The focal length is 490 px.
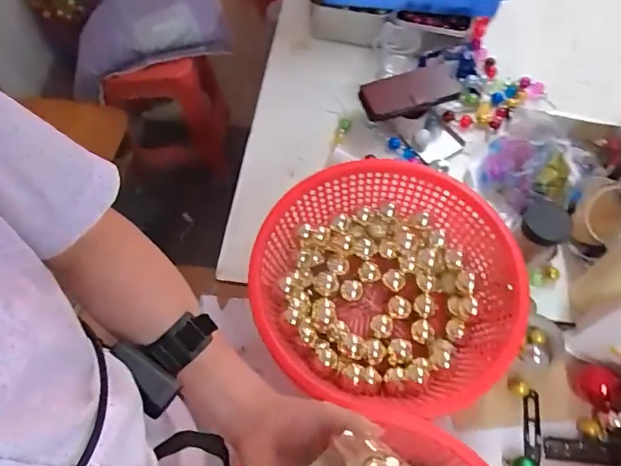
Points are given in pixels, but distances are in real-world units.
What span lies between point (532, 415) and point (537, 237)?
254mm

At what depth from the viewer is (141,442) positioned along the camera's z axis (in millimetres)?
366

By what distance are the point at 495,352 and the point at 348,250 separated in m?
0.258

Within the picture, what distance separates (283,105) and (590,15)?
0.918 m

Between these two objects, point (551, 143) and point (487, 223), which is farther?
point (551, 143)

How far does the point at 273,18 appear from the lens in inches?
79.58

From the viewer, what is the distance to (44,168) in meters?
0.346

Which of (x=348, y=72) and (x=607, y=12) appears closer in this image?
(x=348, y=72)

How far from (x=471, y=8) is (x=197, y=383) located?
86.0 centimetres

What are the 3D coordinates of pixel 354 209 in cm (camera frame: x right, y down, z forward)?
(7.1, -3.7, 78.0)

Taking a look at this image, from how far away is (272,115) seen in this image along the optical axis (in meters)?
1.015

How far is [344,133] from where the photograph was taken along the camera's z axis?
93.9 centimetres

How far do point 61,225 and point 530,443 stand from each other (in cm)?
66.1

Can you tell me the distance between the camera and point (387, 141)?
92.6 centimetres

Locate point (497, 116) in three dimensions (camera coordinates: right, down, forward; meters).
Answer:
(0.365, -0.228, 0.954)

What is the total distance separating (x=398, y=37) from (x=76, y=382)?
35.00 inches

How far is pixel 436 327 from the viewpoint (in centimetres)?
74.7

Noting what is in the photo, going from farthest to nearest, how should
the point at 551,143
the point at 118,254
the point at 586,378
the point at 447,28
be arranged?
1. the point at 447,28
2. the point at 551,143
3. the point at 586,378
4. the point at 118,254

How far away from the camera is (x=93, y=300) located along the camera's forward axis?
441 mm

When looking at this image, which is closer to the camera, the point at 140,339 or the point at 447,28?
the point at 140,339

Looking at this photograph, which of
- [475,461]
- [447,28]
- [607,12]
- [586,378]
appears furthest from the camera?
[607,12]

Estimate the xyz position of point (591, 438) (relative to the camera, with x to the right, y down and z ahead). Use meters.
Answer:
(0.388, 0.283, 0.675)

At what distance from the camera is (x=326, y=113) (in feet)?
3.225
